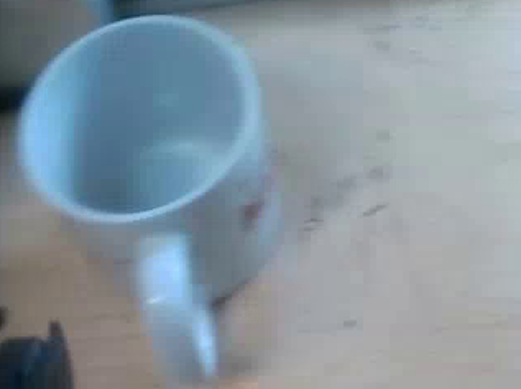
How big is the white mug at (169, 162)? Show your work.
True size ≈ 11.9 cm
Opposite edges: (80, 39), (252, 276)
Size in pixels = √((252 - 80)² + (276 - 39)²) = 293 px
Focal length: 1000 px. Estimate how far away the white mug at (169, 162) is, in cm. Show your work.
Depth = focal length × true size / size in pixels = 1000 × 11.9 / 293 = 40.6 cm
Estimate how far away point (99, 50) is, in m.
0.37
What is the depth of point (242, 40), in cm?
47.9
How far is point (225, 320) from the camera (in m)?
0.42
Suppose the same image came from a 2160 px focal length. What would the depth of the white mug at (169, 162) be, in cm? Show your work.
Depth = focal length × true size / size in pixels = 2160 × 11.9 / 293 = 87.7 cm
